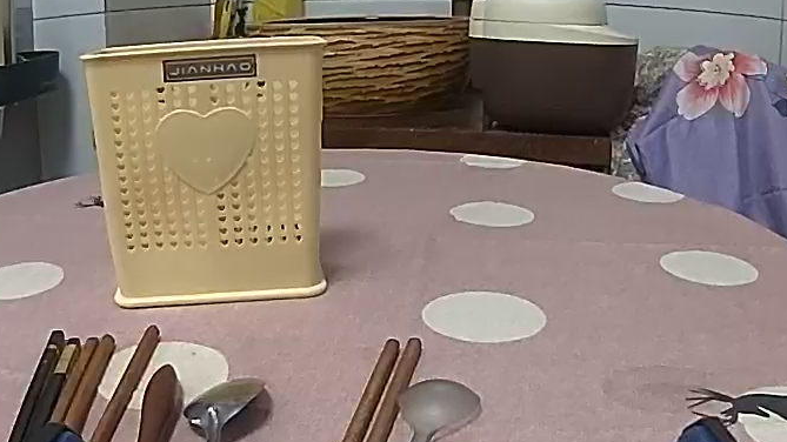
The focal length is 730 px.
Query: check: width of the cream utensil holder at (205, 133) < 26 cm? True or false?
Result: True
Query: I'd like the distance from the camera to the cream utensil holder at (205, 133). [centimeters] Answer in a sentence.
Result: The camera is 40.4 cm from the cream utensil holder at (205, 133).
